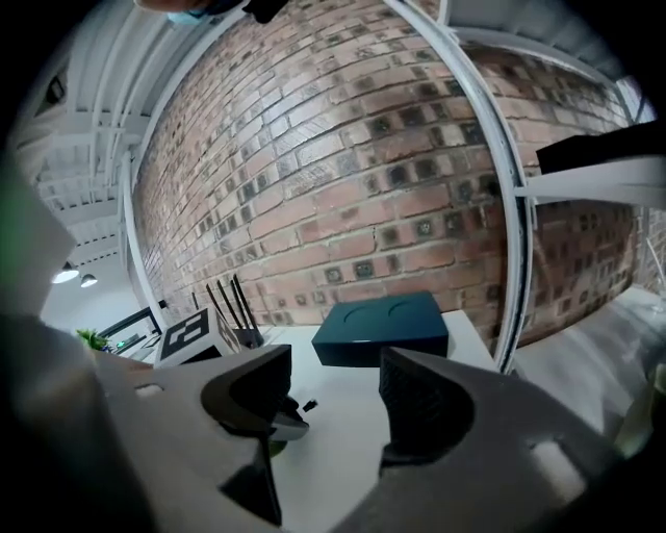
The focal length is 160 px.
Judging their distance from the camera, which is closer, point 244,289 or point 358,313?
point 358,313

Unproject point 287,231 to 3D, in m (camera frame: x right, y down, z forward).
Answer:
(-0.122, -0.095, 0.404)

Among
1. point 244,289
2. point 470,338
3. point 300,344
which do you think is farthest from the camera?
point 244,289

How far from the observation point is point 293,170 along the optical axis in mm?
350

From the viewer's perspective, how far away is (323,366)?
29.7cm

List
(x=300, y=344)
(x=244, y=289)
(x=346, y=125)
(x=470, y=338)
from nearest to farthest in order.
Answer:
1. (x=470, y=338)
2. (x=346, y=125)
3. (x=300, y=344)
4. (x=244, y=289)

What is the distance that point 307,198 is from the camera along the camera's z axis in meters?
0.361

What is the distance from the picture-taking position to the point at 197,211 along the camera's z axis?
52.5cm

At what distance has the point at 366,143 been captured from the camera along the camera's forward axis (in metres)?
0.281

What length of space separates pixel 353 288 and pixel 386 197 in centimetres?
22.7

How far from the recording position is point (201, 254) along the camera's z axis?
58.7 cm

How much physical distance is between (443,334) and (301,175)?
0.434 meters

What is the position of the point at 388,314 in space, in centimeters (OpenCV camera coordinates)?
(11.0, 9.5, 29.6)

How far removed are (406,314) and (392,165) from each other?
302mm

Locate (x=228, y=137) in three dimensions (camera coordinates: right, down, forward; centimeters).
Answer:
(-35.3, -43.6, 38.1)

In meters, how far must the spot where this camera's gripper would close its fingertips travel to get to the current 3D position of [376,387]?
0.199

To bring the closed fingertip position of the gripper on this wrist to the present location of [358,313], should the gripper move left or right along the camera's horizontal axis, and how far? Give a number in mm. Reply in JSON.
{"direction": "right", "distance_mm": 62}

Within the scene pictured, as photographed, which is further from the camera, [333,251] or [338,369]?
[333,251]

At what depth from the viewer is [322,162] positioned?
32.5cm

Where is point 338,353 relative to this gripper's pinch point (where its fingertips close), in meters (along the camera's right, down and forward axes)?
(0.017, 0.109, 0.167)

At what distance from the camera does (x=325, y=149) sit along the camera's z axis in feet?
1.025

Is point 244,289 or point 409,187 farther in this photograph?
point 244,289

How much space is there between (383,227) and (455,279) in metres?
0.201

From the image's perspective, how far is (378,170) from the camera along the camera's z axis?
293 millimetres

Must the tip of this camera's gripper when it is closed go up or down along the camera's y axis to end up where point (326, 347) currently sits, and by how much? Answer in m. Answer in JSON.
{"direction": "down", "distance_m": 0.098}

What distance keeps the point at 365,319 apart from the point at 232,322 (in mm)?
650

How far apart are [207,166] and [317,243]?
1.801ft
